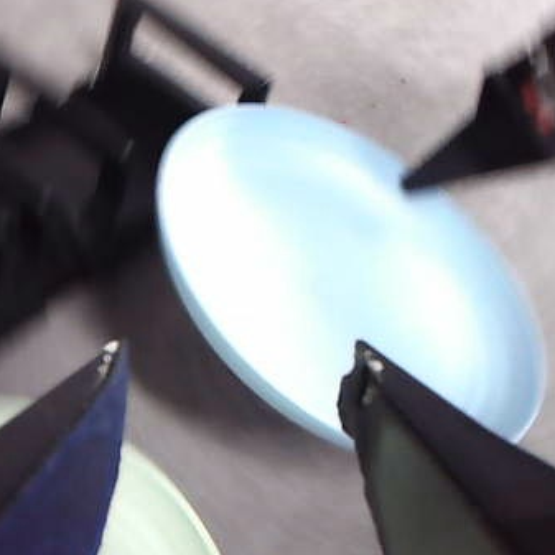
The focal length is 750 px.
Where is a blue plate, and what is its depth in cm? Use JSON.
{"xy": [343, 267], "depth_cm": 40.8}
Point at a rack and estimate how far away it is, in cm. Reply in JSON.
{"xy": [15, 185], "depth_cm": 34.1}
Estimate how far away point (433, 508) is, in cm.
9.2
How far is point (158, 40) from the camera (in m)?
0.571
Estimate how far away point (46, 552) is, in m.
0.091
